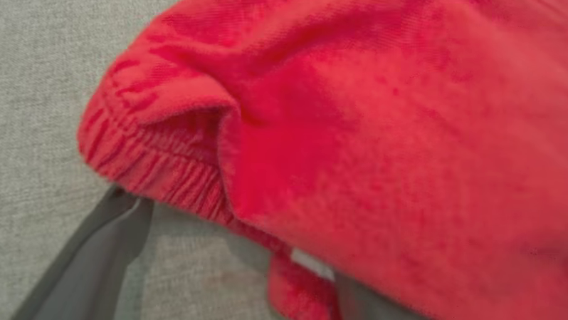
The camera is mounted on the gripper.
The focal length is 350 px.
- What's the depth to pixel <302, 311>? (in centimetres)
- 9.0 centimetres.
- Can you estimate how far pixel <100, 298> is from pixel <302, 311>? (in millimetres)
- 49 millimetres.
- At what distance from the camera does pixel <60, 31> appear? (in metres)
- 0.126 metres.
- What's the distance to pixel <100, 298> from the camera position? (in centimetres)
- 6.3 centimetres.
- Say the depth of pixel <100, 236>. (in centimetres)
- 6.8 centimetres.
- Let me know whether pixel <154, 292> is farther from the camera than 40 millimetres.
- Yes.
